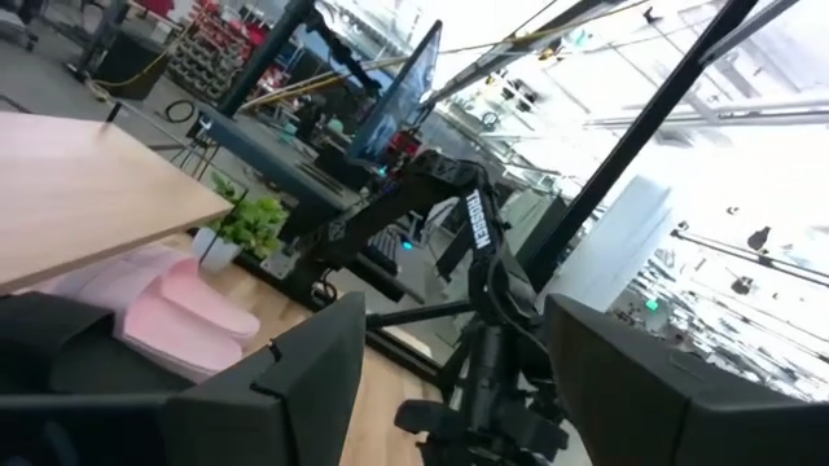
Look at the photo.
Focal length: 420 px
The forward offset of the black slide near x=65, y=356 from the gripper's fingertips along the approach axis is 21.1cm.
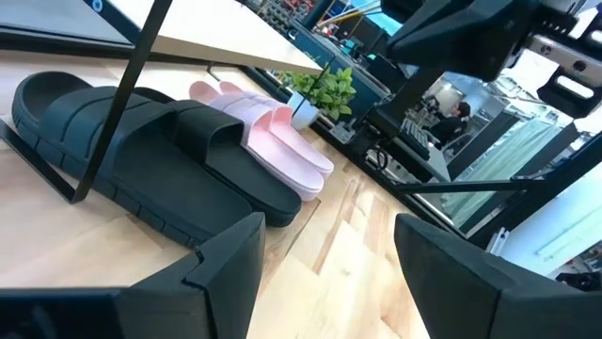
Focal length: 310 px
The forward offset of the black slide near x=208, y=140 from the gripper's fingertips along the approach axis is 22.1cm.
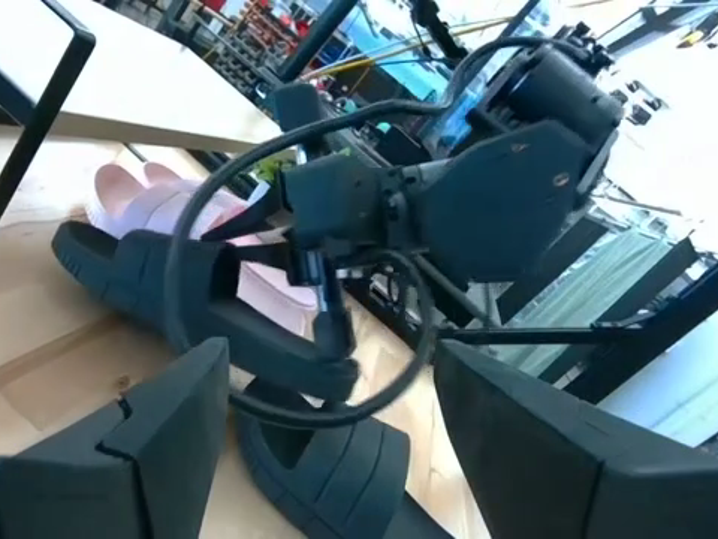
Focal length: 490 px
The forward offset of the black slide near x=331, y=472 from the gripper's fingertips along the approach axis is 15.6cm.
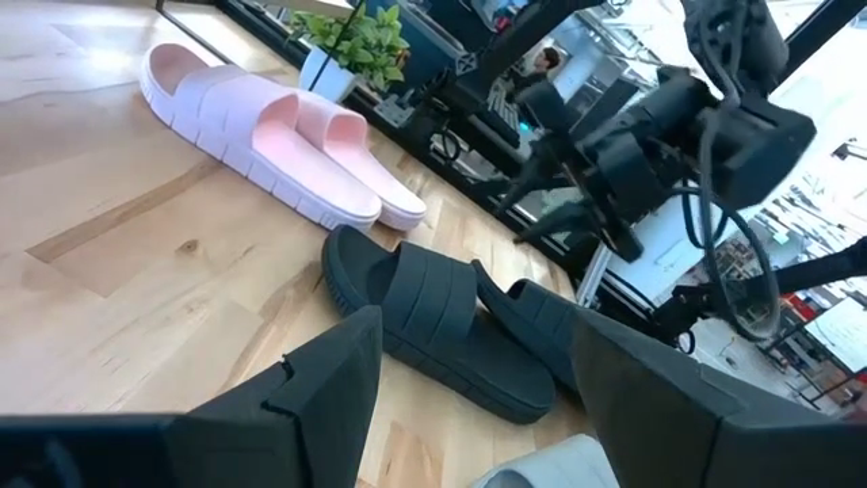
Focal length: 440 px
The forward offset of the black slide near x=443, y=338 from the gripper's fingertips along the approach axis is 19.0cm.
